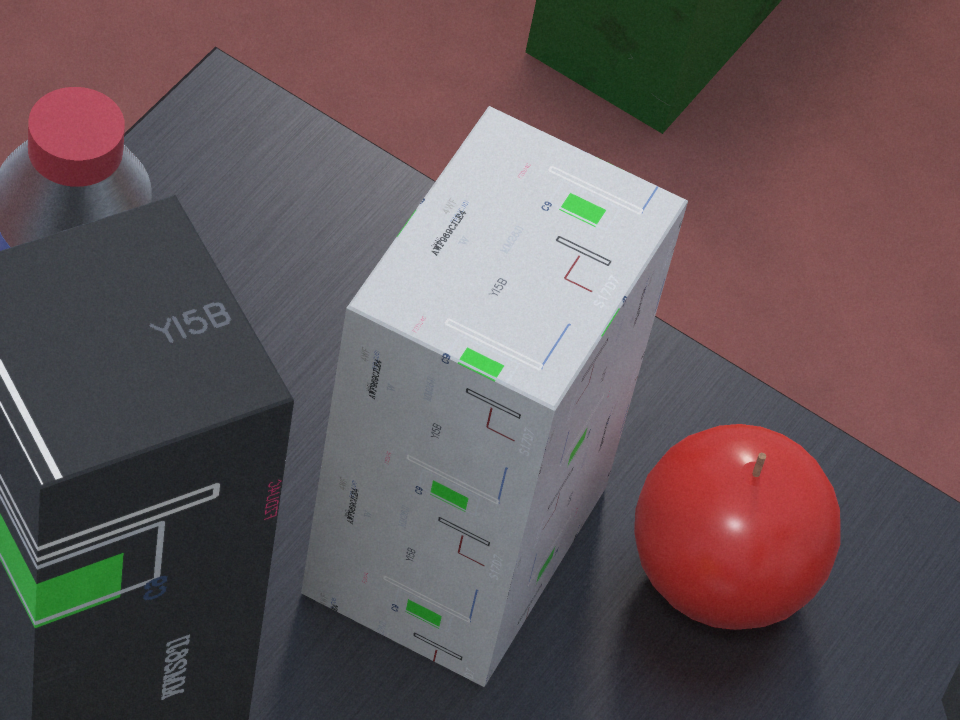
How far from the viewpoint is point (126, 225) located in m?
0.89

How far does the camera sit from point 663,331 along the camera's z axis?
1.14 m

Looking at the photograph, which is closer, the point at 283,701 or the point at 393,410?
the point at 393,410

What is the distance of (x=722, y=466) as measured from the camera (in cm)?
103.5

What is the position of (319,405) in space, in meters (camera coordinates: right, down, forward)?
(-0.054, 0.015, 1.103)

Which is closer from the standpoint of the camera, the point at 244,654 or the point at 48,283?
the point at 48,283

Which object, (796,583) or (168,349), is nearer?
(168,349)

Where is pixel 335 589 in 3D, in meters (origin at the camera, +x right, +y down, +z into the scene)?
(-0.046, 0.074, 1.045)

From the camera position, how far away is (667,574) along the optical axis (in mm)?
1039

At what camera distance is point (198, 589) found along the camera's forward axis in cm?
92.0

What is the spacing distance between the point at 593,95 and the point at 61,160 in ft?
4.29

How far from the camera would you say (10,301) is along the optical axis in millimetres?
870

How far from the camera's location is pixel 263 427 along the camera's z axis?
867 mm

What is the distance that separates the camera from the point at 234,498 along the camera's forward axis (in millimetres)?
889

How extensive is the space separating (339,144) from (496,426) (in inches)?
10.11

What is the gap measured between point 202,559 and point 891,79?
4.940ft

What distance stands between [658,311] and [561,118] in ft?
0.57

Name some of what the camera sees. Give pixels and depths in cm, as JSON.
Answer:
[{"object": "box", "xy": [485, 391], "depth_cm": 93.0}]
